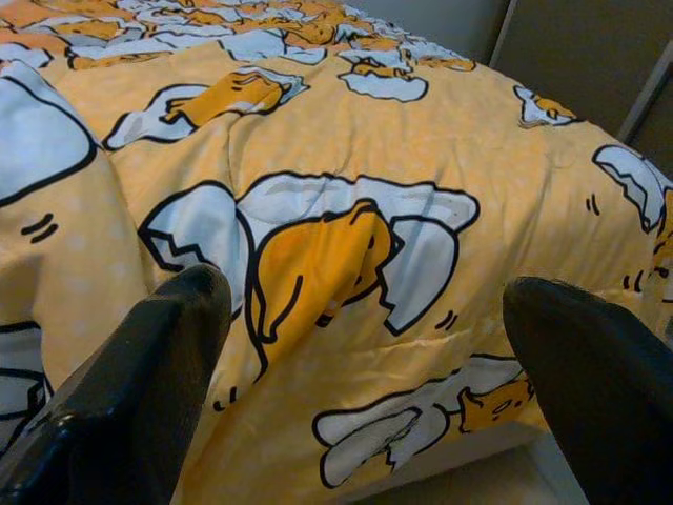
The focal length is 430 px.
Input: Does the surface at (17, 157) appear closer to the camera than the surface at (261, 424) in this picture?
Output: Yes
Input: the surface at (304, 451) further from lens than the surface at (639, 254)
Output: No
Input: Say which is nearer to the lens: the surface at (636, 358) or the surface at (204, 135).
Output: The surface at (636, 358)
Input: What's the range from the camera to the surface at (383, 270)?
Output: 15.0 inches
